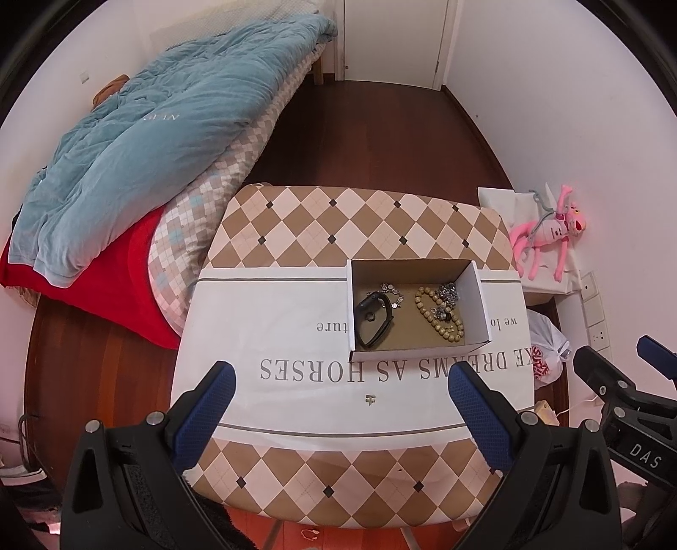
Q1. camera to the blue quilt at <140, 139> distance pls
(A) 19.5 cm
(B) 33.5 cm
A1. (B) 33.5 cm

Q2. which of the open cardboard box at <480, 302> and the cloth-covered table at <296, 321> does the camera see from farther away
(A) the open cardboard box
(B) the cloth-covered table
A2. (B) the cloth-covered table

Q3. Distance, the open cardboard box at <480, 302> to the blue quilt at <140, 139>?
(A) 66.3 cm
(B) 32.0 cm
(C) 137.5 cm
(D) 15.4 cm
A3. (A) 66.3 cm

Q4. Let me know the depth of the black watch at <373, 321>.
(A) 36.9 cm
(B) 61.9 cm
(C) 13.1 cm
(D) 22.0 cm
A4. (A) 36.9 cm

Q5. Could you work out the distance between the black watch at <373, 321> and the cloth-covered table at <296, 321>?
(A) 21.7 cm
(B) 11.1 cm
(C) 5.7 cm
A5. (B) 11.1 cm

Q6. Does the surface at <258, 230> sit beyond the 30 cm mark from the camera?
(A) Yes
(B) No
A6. (A) Yes

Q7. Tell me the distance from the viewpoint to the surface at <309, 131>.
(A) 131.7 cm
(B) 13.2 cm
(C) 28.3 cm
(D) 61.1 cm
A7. (A) 131.7 cm

